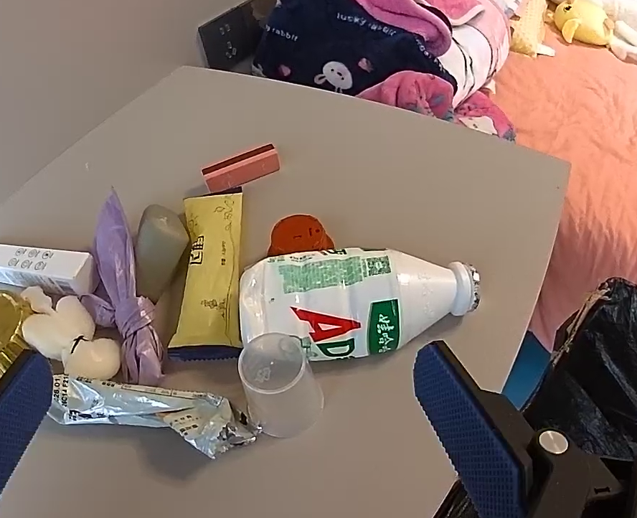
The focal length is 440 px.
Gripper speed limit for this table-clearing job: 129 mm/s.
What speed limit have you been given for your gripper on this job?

My gripper speed limit is 129 mm/s.

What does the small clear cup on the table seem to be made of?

It seems to be made of translucent plastic.

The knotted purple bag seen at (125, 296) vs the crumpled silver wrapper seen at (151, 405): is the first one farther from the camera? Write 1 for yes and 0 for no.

1

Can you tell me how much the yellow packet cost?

I can't tell its price.

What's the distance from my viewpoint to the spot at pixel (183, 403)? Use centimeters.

approx. 21.4 centimeters

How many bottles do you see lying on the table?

There is one bottle lying on the table.

